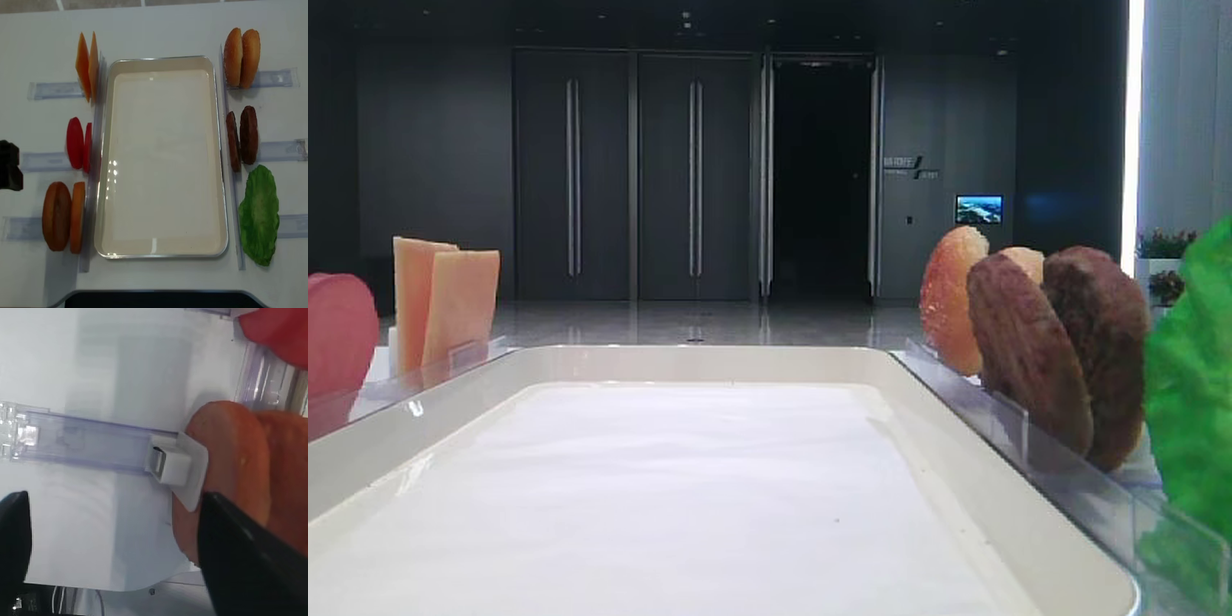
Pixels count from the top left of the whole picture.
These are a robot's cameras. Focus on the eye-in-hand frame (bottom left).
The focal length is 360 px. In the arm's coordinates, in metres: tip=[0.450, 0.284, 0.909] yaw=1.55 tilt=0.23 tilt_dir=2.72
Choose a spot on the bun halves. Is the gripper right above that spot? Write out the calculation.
Bun halves: pixel (260, 478)
Going straight down, the gripper lands at: (95, 432)
Gap right in the image ≈ 0.069 m
Gap up in the image ≈ -0.005 m
Image right, in the arm's axes = (cos(yaw), sin(yaw)) = (cos(1.55), sin(1.55)) = (0.021, 1.000)
Image up, in the arm's axes = (-sin(yaw), cos(yaw)) = (-1.000, 0.021)
Move = gap right × image right + gap up × image up = 0.069 × (0.021, 1.000) + (-0.005) × (-1.000, 0.021) = (0.006, 0.069) m
Target = tip + move = (0.450, 0.284) + (0.006, 0.069) = (0.456, 0.353) m
Distance to move = √(0.006² + 0.069²) = 0.069 m
Lined up (within 0.02 m)? 0.069 ≥ 0.02, so no
